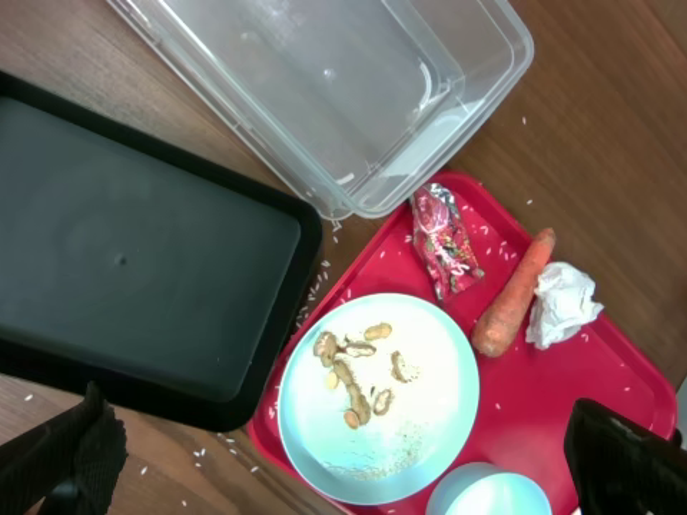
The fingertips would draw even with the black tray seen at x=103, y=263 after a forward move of 24.1 cm.
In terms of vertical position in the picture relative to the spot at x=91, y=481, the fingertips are further up.
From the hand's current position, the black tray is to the left.
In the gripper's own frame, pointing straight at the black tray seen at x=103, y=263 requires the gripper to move down.
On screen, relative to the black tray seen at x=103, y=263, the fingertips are lower.
